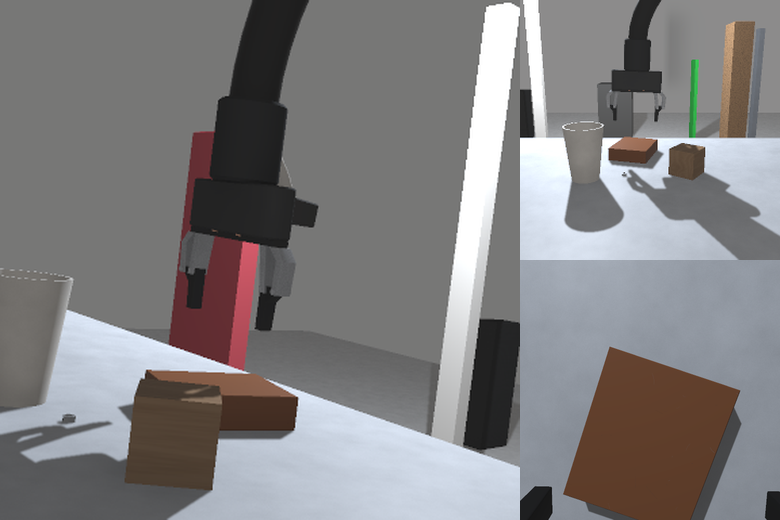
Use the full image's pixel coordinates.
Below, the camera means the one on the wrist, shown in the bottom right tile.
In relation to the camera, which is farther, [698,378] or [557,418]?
[557,418]

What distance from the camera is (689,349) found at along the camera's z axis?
182 mm

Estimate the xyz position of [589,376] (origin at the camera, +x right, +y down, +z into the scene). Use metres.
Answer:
(-0.052, -0.011, 0.183)

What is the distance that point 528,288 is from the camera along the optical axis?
0.175 m

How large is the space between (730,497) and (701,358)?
12.5 centimetres

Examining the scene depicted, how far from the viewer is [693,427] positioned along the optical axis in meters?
0.157

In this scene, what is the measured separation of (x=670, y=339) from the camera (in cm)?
18.1

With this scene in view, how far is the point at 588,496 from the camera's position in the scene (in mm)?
160

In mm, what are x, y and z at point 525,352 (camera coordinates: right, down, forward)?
(-107, -32, 180)

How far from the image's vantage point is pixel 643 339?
0.181m

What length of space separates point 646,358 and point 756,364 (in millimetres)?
91

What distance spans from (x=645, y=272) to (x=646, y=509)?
0.607 feet

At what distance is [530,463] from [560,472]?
0.092ft

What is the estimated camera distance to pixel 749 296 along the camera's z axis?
0.589 ft

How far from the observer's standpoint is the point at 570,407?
185 millimetres

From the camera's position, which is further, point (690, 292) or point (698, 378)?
point (690, 292)
